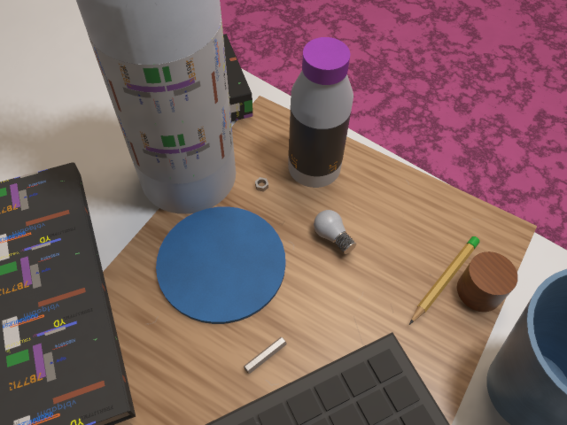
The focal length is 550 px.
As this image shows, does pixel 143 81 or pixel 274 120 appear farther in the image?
pixel 274 120

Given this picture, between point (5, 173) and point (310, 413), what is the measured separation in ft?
0.999

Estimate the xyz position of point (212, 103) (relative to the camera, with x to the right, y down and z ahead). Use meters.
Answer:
(-0.044, -0.068, 0.338)

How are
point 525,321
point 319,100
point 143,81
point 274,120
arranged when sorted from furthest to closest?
point 274,120
point 319,100
point 143,81
point 525,321

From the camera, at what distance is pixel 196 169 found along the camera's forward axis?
1.235 ft

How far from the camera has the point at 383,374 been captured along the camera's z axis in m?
0.339

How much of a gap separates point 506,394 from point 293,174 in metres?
0.216

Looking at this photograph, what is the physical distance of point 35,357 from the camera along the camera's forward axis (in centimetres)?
34.1

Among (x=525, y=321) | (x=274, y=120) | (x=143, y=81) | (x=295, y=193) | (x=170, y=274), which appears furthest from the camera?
(x=274, y=120)

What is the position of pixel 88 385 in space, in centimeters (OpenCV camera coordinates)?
(-11.9, 10.5, 33.3)

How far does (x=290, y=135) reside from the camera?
16.01 inches

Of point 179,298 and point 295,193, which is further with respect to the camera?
point 295,193

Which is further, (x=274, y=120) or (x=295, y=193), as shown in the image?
(x=274, y=120)

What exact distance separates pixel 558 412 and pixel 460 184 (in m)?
1.161

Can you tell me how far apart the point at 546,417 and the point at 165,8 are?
0.290 meters

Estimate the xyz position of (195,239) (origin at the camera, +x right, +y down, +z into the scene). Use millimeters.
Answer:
(-65, 20, 403)

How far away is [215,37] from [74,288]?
19.0 cm

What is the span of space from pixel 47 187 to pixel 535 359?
0.344 m

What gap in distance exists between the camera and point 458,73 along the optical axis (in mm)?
1596

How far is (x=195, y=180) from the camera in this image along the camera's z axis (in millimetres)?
386

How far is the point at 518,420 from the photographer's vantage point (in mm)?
327

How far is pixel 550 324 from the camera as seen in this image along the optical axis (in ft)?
1.102

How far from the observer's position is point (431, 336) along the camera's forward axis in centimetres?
37.1
